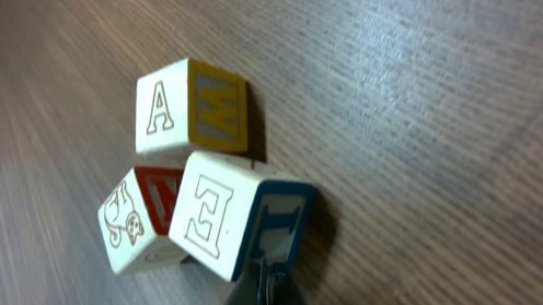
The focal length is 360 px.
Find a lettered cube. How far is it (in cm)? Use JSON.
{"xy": [135, 213], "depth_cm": 12.5}
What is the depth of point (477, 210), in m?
0.088
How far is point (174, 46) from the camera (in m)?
0.174
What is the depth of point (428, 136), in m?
0.098
